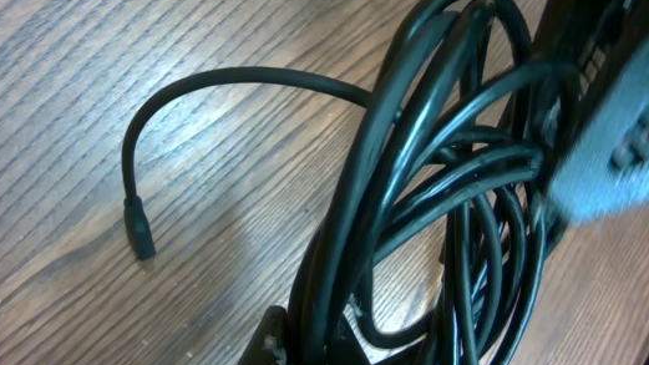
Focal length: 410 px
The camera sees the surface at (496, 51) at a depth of 0.292 meters.
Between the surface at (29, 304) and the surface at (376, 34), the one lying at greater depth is the surface at (376, 34).
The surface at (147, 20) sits 0.204 meters from the camera.
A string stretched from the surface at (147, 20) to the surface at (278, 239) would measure 0.133 meters.
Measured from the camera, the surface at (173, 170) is 0.204 meters away.
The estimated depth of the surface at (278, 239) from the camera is 0.222 meters.
